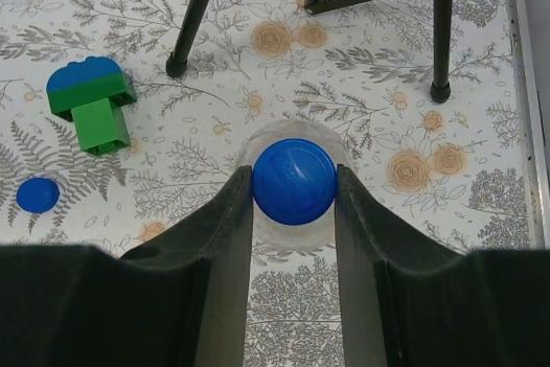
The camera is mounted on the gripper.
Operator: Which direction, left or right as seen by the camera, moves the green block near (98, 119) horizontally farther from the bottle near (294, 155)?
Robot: Left.
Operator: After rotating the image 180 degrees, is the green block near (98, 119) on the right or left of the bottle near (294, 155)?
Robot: Right.
